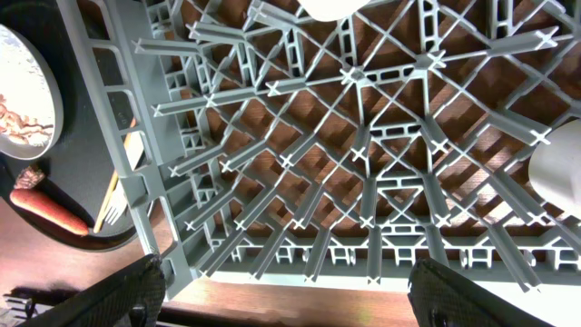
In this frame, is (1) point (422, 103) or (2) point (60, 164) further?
(2) point (60, 164)

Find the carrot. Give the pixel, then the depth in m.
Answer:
(45,211), 0.448 m

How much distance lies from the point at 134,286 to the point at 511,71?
0.291m

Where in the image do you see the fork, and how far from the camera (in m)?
[113,209], 0.425 m

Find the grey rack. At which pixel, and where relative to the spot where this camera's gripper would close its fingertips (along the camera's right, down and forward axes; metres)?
(363, 154), offset (0.060, -0.041, 0.139)

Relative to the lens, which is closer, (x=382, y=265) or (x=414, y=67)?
(x=414, y=67)

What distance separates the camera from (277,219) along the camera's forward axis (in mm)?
351

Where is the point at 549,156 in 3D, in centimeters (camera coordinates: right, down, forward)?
(19.3, -0.5, 21.5)

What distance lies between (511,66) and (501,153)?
0.242ft

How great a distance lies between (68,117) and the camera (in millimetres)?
402

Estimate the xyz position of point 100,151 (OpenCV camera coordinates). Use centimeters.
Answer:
(-25.8, -1.6, 40.3)

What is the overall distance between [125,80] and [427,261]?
29.5 centimetres

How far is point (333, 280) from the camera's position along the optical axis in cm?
31.6

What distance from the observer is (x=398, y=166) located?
11.09 inches

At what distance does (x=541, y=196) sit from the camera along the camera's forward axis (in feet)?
0.809

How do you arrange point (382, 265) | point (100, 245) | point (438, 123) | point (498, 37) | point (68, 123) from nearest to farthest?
point (498, 37)
point (438, 123)
point (382, 265)
point (68, 123)
point (100, 245)

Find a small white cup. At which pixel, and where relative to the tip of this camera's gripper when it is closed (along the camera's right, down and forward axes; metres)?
(558, 177), offset (0.189, -0.025, 0.109)

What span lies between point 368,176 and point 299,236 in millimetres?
114

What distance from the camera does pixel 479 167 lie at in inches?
10.04

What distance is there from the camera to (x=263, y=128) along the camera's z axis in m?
0.319

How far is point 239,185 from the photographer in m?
0.345
